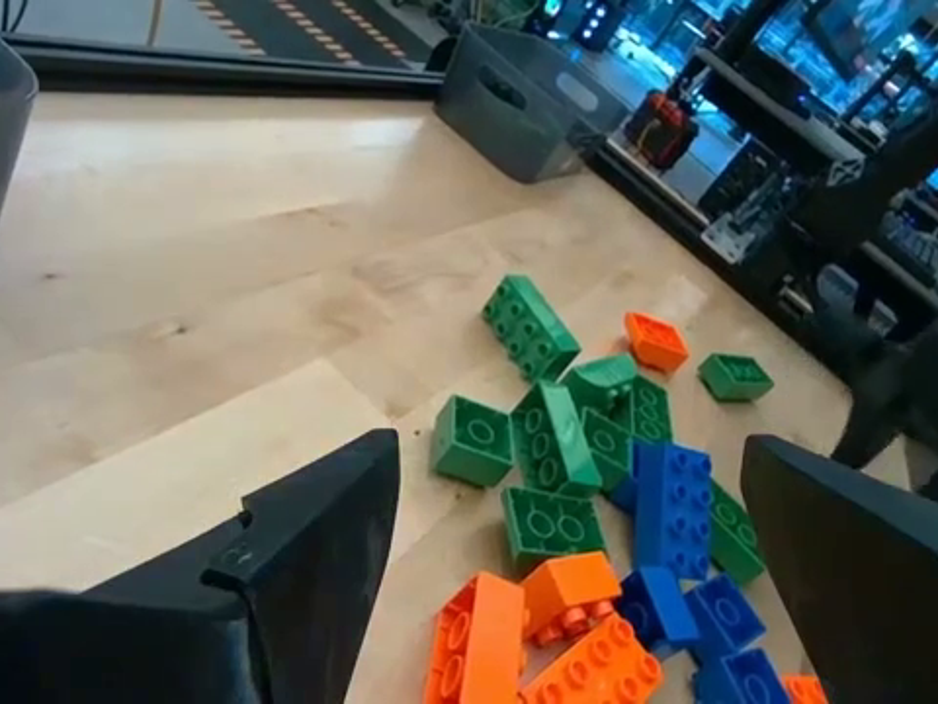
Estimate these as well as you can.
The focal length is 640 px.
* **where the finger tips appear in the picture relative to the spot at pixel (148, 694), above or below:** above
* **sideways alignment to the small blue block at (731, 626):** 92 mm to the right
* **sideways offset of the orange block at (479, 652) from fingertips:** 21 mm to the left
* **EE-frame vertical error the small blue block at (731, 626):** 164 mm down
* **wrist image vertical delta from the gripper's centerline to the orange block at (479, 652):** 103 mm down
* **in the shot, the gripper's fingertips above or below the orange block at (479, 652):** above
